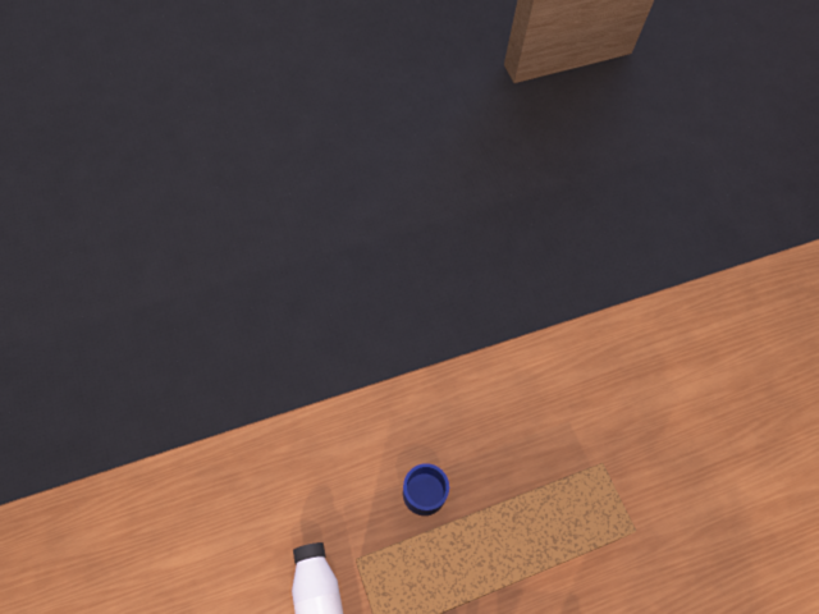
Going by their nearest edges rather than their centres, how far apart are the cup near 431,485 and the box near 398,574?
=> Approx. 2.2 cm.
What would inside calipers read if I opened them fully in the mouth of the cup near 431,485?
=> Approx. 3.9 cm.
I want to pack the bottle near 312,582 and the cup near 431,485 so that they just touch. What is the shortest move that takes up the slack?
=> Approx. 8.9 cm.
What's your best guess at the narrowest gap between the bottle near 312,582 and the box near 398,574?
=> Approx. 2.2 cm.
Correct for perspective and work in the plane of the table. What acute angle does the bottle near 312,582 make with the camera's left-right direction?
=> Approx. 77 deg.
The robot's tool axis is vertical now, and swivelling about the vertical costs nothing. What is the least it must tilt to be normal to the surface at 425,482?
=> Approx. 1 deg.
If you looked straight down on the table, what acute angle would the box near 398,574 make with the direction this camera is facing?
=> Approx. 65 deg.
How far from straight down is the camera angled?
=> Approx. 26 deg.
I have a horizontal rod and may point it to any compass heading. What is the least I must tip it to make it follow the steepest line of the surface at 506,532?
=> Approx. 0 deg.
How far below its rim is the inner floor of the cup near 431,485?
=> Approx. 3.0 cm.
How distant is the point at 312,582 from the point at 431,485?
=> Approx. 15.4 cm.
